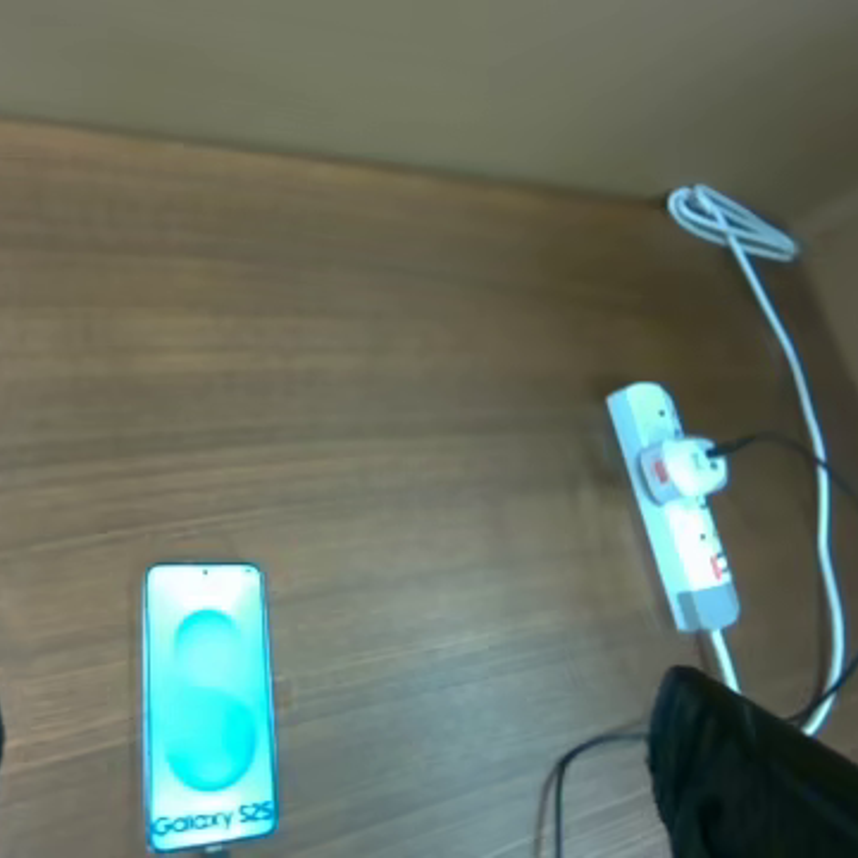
(1) Is the gap between the fingertips and the phone at (210, 737) smaller than 60 centimetres? Answer yes or no.
Solution: Yes.
